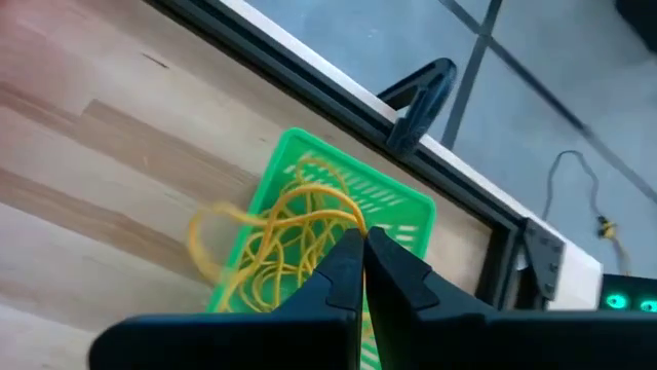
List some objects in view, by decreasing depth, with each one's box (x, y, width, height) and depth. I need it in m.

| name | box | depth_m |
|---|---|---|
| black plastic clamp | [378, 59, 79, 97] | 0.268 |
| green plastic basket | [207, 128, 229, 241] | 0.230 |
| black metal frame | [147, 0, 381, 309] | 0.212 |

